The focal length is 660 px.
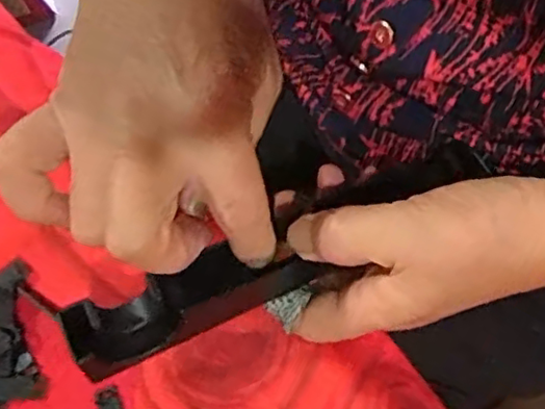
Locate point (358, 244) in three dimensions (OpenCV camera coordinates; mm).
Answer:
(34, 16, 257)

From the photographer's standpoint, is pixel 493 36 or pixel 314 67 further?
pixel 314 67

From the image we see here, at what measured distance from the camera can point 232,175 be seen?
9.43 inches

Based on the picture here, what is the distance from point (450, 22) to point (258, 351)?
0.560ft

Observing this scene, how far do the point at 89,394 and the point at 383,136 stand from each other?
0.188m

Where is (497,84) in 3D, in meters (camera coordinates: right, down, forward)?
(0.090, -0.048, 0.254)

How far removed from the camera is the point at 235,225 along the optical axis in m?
0.250

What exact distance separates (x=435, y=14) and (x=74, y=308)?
188 mm

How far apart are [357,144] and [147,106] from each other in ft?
0.502

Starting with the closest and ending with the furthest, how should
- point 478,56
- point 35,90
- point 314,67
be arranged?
point 478,56 → point 314,67 → point 35,90

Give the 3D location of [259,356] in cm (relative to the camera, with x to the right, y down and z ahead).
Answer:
(-0.5, 7.0, 30.9)

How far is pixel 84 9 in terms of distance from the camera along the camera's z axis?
0.260m

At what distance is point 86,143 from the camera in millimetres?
241

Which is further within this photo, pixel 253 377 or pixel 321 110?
pixel 321 110

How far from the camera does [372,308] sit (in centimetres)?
26.6

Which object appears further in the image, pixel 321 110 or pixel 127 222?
pixel 321 110

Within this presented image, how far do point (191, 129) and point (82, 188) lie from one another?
46 millimetres

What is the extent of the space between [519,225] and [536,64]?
0.201 ft

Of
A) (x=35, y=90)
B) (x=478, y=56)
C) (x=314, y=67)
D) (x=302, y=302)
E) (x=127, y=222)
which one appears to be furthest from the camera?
(x=35, y=90)

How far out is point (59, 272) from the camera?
340mm

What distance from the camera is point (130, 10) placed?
0.246 metres

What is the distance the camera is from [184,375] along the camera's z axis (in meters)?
0.311

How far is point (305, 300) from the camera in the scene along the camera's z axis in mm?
297
